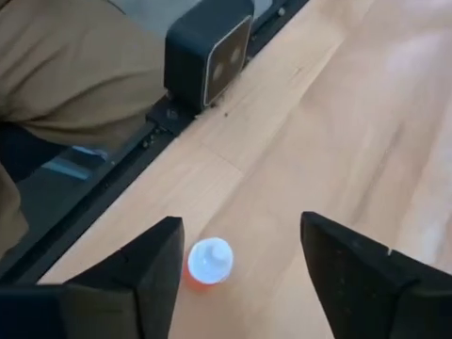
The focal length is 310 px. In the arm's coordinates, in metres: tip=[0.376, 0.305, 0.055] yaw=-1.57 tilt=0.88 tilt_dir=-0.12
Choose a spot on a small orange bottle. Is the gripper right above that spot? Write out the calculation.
Small orange bottle: at (208, 262)
Going straight down, the gripper lands at: (220, 257)
Offset right in the picture: about -0.011 m
Offset up in the picture: about -0.011 m
Picture right, in the arm's axes = (cos(yaw), sin(yaw)) = (cos(-1.57), sin(-1.57)) = (0.001, -1.000)
Picture up, in the arm's axes = (-sin(yaw), cos(yaw)) = (1.000, 0.001)
Move = offset right * picture right + offset up * picture up = -0.011 * (0.001, -1.000) + (-0.011) * (1.000, 0.001) = (-0.011, 0.011) m
New position = tip + move = (0.376, 0.305) + (-0.011, 0.011) = (0.365, 0.316) m
Distance to move = sqrt((-0.011)^2 + 0.011^2) = 0.016 m
Lined up (within 0.02 m)? 0.016 < 0.02, so yes
